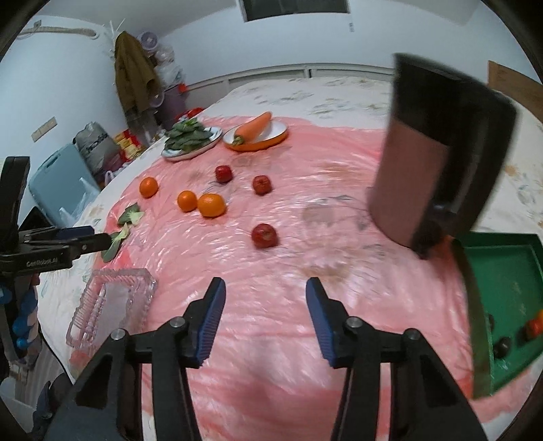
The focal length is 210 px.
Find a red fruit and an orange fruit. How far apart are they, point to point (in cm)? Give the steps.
Red fruit: at (264, 234), depth ≈ 25.1 cm
Orange fruit: at (212, 206), depth ≈ 31.8 cm
Offset across the image ≈ 9.2 cm
Depth offset = 31.8 - 25.1 = 6.7 cm
Distance = sqrt(offset across the image^2 + depth offset^2) = sqrt(9.2^2 + 6.7^2) = 11.4 cm
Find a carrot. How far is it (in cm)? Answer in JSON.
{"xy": [246, 133], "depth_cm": 45.5}
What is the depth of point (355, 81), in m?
0.920
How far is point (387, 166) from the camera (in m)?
0.226
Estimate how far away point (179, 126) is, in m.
0.471
